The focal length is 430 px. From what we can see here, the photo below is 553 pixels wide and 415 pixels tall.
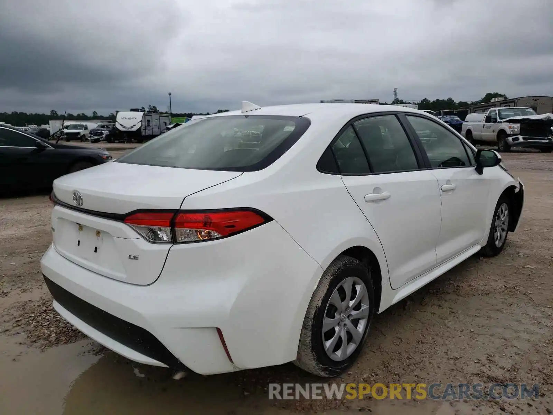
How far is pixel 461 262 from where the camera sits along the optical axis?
4.23m

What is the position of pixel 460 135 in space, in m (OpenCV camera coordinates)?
(1.59, -0.62, 3.72)

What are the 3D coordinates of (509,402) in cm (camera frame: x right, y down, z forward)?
(123, 103, 228)

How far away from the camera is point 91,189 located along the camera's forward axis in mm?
2168

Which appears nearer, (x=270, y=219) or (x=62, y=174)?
(x=270, y=219)

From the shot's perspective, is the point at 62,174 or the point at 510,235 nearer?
the point at 510,235

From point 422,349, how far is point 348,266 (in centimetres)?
92

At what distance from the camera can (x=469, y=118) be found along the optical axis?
20859 mm

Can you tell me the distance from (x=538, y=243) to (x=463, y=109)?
4213 centimetres

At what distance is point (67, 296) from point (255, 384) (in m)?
1.15

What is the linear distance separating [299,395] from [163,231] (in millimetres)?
1220

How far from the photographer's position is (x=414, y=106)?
79.5ft

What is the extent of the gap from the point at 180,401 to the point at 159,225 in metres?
1.06

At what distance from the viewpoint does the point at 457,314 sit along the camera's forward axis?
324 centimetres

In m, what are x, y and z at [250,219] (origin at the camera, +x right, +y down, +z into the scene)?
(-0.12, 0.06, 1.94)

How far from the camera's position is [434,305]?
3.41 m

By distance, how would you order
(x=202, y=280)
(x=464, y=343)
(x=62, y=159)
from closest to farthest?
(x=202, y=280)
(x=464, y=343)
(x=62, y=159)

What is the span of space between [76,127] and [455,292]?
41868 mm

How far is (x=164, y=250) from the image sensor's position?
1.90m

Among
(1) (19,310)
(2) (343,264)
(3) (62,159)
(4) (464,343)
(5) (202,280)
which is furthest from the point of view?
(3) (62,159)

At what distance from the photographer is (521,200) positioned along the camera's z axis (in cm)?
457

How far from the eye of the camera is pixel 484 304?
3.39 meters

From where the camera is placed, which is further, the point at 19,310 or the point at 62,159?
the point at 62,159
